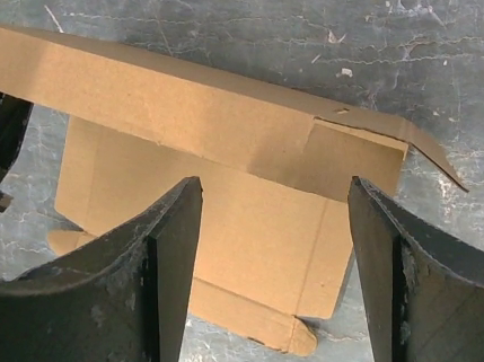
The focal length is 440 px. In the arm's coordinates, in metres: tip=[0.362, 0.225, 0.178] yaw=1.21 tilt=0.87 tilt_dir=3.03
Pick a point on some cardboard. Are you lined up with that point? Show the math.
Cardboard: at (275, 152)
Spot straight below the gripper: (293, 176)
Error right in the picture ≈ -0.007 m
Error up in the picture ≈ 0.009 m
Picture right, in the arm's axes = (cos(yaw), sin(yaw)) = (cos(1.21), sin(1.21)) = (0.353, 0.936)
Picture up, in the arm's axes = (-sin(yaw), cos(yaw)) = (-0.936, 0.353)
Move = error right × picture right + error up × picture up = -0.007 × (0.353, 0.936) + 0.009 × (-0.936, 0.353) = (-0.011, -0.003) m
Target = tip + move = (0.362, 0.225) + (-0.011, -0.003) = (0.351, 0.222) m
Length of the move = √((-0.011)² + (-0.003)²) = 0.011 m
Lined up (within 0.02 m)? 0.011 < 0.02, so yes
